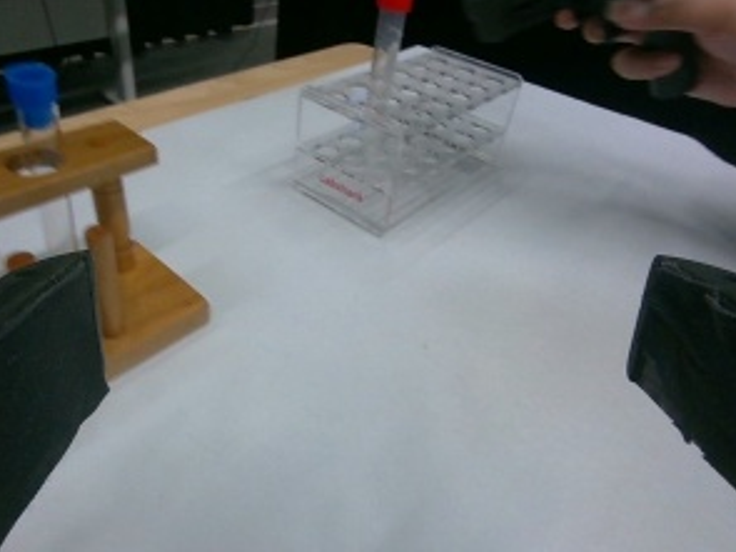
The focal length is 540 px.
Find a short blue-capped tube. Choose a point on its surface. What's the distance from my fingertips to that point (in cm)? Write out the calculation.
Where the fingertips would meet: at (360, 289), depth ≈ 11.4 cm
Short blue-capped tube: at (28, 76), depth ≈ 20.1 cm
Forward = object depth − fingertip depth = 20.1 − 11.4 = 8.7 cm
Right of the fingertips ≈ -11.6 cm
Down from the fingertips ≈ -7.3 cm
Total distance = √(forward² + right² + down²) = √(8.7² + (-11.6)² + (-7.3)²) = 16.2 cm
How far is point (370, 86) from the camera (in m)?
0.361
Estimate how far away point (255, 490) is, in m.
0.207
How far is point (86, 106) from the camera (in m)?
1.865
